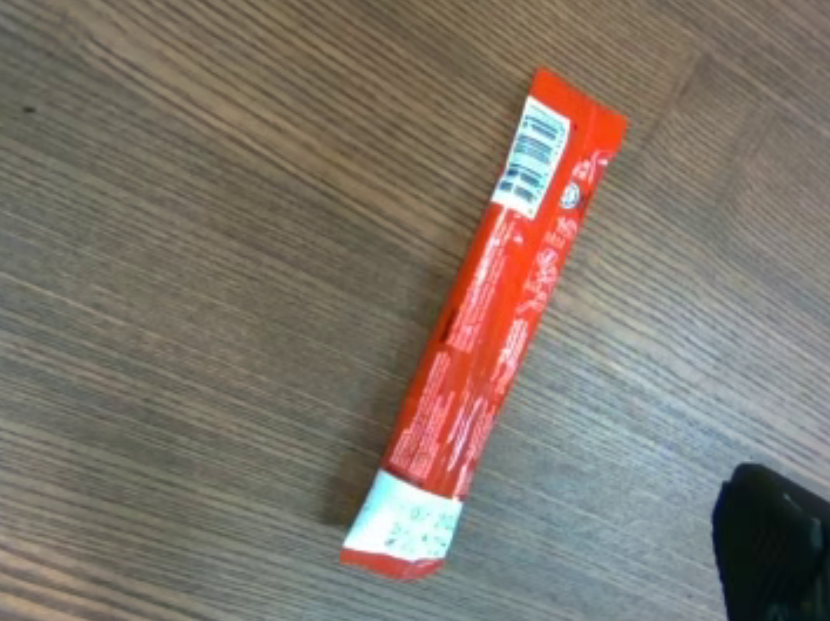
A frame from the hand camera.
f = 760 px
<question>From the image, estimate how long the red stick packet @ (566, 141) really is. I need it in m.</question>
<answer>0.153 m.</answer>
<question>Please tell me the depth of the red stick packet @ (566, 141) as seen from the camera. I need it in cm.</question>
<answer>22.8 cm.</answer>
